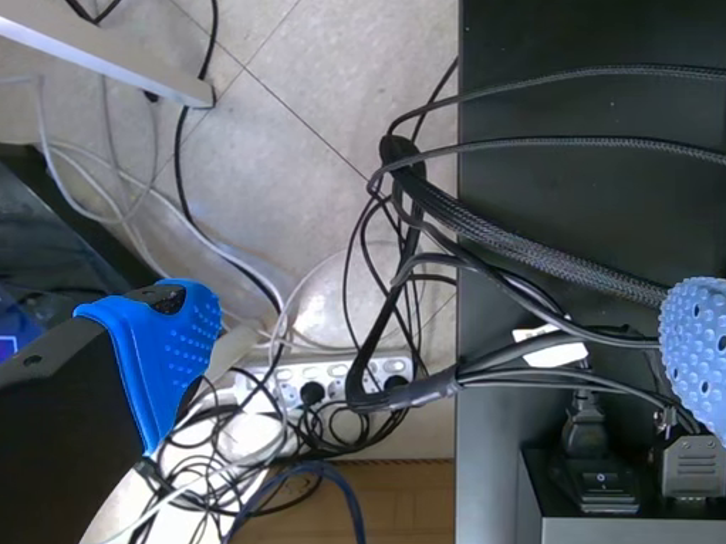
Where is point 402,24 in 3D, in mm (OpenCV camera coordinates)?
(55, -339, 766)

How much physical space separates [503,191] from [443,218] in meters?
0.038

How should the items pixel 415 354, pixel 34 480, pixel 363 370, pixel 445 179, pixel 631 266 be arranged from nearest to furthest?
pixel 34 480 < pixel 631 266 < pixel 363 370 < pixel 445 179 < pixel 415 354

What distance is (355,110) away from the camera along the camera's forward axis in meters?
0.792

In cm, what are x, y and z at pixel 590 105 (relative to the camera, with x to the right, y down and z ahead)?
(12.7, -9.3, 30.4)

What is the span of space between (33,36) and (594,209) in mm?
425

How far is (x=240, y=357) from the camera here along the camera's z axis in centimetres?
80.2

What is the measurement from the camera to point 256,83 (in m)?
0.804

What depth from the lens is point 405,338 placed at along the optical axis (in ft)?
2.627

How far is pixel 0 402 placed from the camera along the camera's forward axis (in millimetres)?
66

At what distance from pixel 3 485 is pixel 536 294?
277 millimetres

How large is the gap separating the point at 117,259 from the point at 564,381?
656 millimetres

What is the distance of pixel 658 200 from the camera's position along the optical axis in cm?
31.1

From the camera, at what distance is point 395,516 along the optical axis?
0.690 meters

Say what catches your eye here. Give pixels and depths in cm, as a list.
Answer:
- black cabinet (605, 97): 30.2 cm

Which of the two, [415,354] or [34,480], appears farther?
[415,354]

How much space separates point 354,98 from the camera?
31.10 inches

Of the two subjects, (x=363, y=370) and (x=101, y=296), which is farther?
(x=101, y=296)
